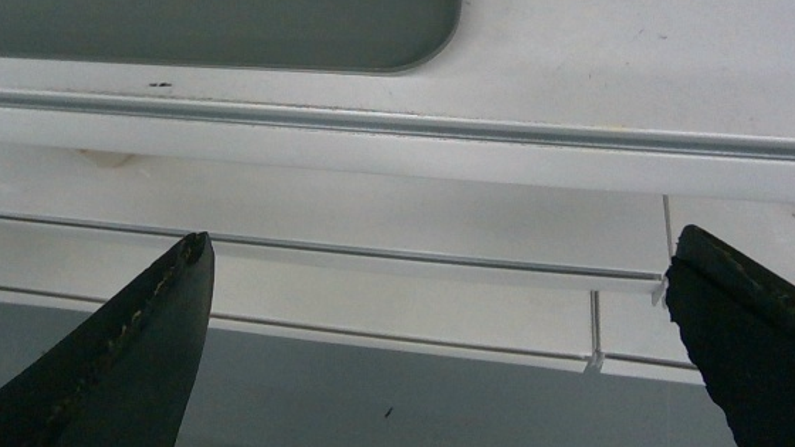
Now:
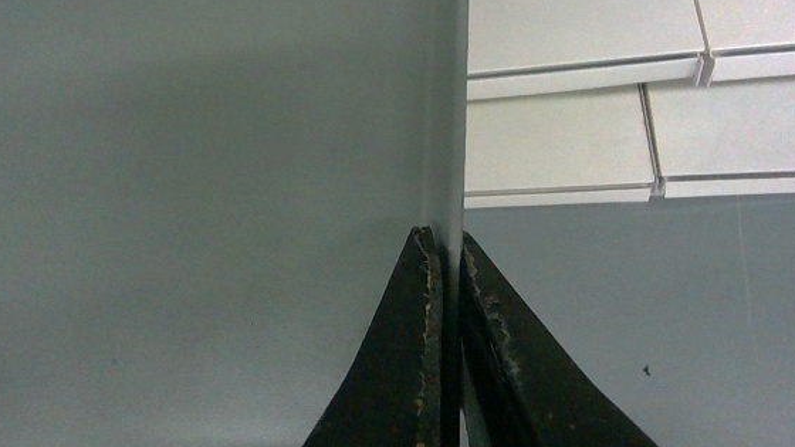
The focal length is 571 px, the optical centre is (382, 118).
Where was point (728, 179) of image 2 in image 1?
[669, 364]
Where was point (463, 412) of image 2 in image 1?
on the gripper
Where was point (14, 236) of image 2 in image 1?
out of view
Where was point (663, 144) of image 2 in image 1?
[607, 313]
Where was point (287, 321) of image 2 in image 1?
out of view
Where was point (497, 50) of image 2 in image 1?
[447, 222]
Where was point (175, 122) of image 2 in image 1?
out of view
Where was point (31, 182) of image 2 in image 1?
out of view
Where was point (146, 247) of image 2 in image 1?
out of view
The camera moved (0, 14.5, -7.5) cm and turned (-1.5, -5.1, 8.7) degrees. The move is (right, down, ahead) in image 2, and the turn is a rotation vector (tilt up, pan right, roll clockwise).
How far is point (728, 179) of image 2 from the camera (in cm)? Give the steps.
In image 1: (669, 364)
Lens distortion: small
Without the rotation = (669, 364) rotated by (1.5, 5.1, -8.7) degrees = (767, 307)
Shift in y = 307 - 179 = 128 px
Pixels from centre = 307 - 118 = 189 px
Depth = (focal length × move down - pixels from centre × move ahead) / shift = (571 × 14.5 - 189 × (-7.5)) / 128 = (8279.5 - (-1417.5)) / 128 = 9697 / 128 = 75.8 cm
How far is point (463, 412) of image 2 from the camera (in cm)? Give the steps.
In image 1: it moves with the camera, so can't triangulate
Estimated depth ≈ 8.5 cm
